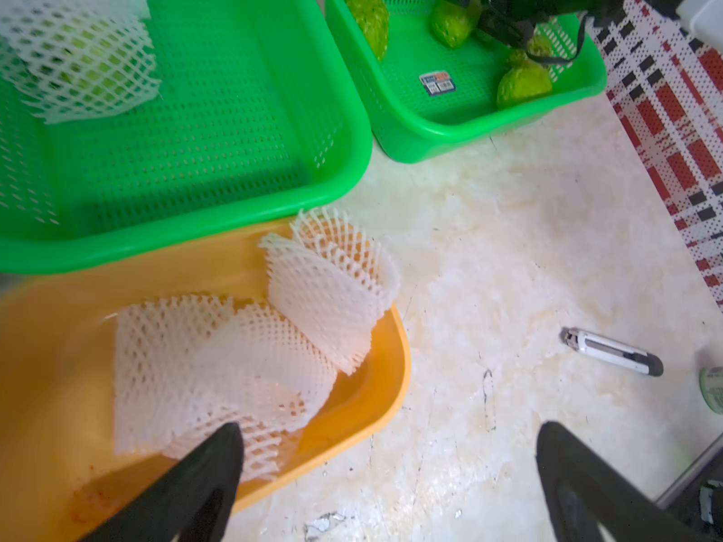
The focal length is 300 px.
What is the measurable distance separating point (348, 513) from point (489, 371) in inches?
7.34

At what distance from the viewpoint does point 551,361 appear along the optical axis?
348mm

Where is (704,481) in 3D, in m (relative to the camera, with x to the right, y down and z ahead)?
(0.428, 0.246, 0.342)

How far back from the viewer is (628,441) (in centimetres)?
34.2

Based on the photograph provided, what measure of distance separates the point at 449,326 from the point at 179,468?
28.7 cm

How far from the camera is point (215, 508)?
0.286 ft

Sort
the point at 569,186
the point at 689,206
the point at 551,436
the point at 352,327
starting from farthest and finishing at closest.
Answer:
the point at 689,206
the point at 569,186
the point at 352,327
the point at 551,436

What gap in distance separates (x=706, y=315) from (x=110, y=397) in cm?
77.2

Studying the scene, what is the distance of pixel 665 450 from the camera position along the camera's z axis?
35.2 cm

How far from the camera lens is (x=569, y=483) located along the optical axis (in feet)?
0.249

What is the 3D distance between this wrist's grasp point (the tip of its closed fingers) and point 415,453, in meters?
0.220

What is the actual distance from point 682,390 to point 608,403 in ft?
0.494

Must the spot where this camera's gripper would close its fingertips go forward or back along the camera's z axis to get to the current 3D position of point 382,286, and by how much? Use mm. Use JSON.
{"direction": "forward", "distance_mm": 127}

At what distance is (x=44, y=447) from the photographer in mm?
207

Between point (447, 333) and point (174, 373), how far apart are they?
24.4cm

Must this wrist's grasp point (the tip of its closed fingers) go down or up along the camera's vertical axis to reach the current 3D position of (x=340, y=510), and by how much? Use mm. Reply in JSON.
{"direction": "down", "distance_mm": 134}

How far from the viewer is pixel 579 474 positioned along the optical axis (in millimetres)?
71

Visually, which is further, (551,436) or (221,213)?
(221,213)

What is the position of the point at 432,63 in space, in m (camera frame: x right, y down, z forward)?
(0.106, -0.286, 0.436)

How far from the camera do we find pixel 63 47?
23.7 cm

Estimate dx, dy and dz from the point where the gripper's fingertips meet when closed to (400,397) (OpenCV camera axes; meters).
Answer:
(0.021, 0.039, 0.133)

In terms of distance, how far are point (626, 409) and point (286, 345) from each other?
0.420 metres

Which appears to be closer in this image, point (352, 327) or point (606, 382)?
point (352, 327)

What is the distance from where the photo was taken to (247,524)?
23.9 cm

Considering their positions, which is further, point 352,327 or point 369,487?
point 369,487

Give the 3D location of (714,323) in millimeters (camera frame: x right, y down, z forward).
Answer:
(580, 80, 447)

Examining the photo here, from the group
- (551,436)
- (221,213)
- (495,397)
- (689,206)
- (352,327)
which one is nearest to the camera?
(551,436)
